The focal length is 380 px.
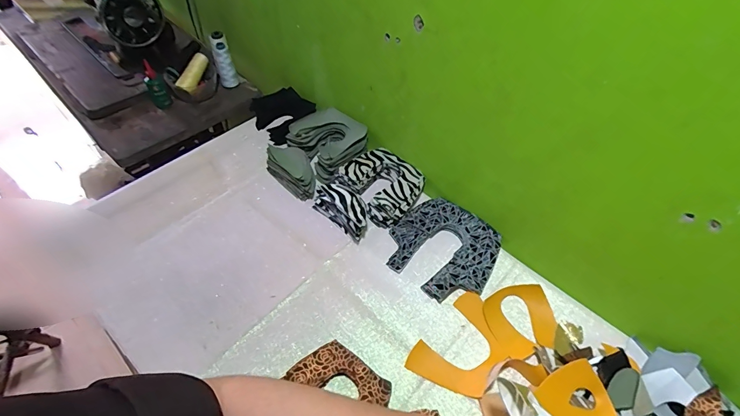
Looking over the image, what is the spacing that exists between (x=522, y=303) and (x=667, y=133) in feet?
1.139

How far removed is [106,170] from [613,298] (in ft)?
6.133

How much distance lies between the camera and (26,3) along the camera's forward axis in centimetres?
130.2

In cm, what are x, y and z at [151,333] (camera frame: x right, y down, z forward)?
(-36.1, 20.8, 62.4)

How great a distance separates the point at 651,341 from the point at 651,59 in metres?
0.455

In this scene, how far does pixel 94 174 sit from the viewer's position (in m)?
1.632

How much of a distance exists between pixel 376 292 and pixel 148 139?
64.5 centimetres

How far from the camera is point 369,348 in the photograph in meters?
0.616

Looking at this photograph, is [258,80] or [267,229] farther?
[258,80]

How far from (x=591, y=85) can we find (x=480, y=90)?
0.164 meters

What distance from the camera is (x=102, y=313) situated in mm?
649

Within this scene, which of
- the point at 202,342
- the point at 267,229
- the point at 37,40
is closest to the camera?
the point at 202,342

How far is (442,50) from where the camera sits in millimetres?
592

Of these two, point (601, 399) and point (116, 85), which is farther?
point (116, 85)

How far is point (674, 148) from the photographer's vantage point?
447mm

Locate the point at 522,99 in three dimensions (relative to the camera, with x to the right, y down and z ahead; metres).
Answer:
(0.227, -0.162, 0.563)

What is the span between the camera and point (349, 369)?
22.71 inches

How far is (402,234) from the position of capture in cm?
74.6

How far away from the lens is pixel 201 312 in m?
0.648

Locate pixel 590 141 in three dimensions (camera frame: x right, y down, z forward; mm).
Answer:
(302, -90, 516)

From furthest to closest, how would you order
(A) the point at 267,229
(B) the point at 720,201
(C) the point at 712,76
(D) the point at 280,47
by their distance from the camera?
(D) the point at 280,47, (A) the point at 267,229, (B) the point at 720,201, (C) the point at 712,76

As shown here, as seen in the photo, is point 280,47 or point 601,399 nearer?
point 601,399

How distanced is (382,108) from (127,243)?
1.861 feet
